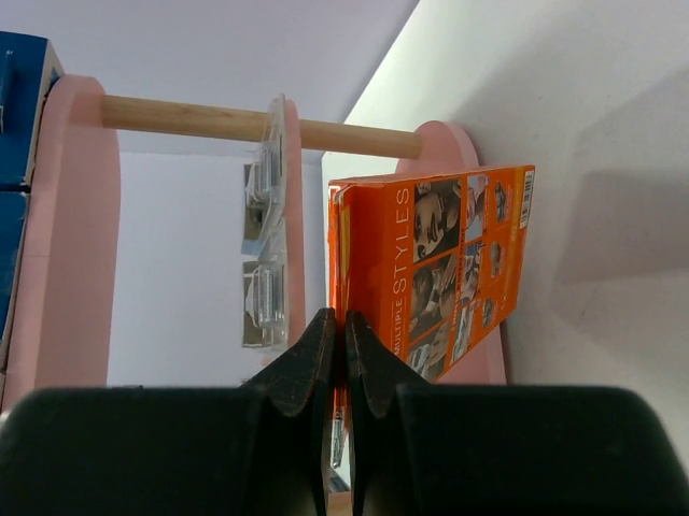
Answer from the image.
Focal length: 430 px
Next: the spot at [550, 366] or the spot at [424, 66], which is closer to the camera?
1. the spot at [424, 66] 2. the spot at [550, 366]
2.
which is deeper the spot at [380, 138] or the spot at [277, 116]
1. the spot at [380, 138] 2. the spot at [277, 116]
1.
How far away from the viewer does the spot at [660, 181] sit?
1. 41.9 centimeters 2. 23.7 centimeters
2.
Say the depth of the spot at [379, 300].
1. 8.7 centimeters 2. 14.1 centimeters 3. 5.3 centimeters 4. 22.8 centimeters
2.
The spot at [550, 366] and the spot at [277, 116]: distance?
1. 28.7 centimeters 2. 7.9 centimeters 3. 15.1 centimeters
1.
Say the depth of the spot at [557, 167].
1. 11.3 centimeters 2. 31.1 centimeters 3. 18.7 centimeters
2.
